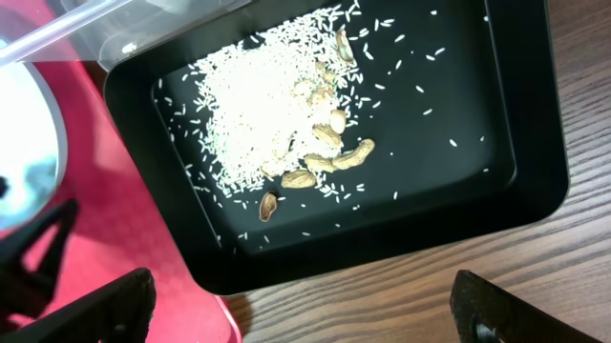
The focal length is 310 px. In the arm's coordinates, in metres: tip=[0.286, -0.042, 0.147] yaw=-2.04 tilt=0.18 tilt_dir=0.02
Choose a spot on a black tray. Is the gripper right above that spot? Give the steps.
Black tray: pixel (477, 115)
Spot straight below the gripper: (320, 164)
Gap right in the picture ≈ 0.111 m
Gap up in the picture ≈ 0.038 m
Picture right, in the arm's axes = (cos(yaw), sin(yaw)) = (cos(-2.04), sin(-2.04)) = (-0.452, -0.892)
Picture up, in the arm's axes = (-sin(yaw), cos(yaw)) = (0.892, -0.452)
Move = gap right · picture right + gap up · picture up = 0.111 · (-0.452, -0.892) + 0.038 · (0.892, -0.452) = (-0.016, -0.116) m
New position = tip + move = (0.286, -0.042) + (-0.016, -0.116) = (0.270, -0.158) m
Length of the move = √((-0.016)² + (-0.116)²) = 0.117 m
Lined up (within 0.02 m)? 0.117 ≥ 0.02, so no
